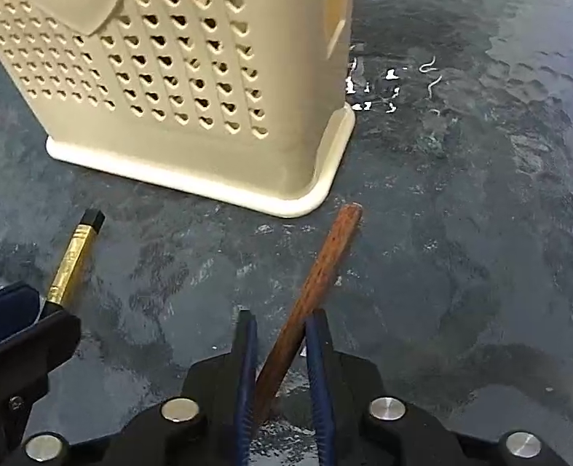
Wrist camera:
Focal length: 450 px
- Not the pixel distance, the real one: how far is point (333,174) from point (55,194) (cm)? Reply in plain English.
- Point (333,174) and point (55,194) are 11.8 cm apart.
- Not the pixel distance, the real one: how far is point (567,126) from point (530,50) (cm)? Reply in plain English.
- Point (567,126) and point (530,50) are 6.2 cm apart.
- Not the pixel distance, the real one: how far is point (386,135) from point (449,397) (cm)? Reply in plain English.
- Point (386,135) and point (449,397) are 10.6 cm apart.
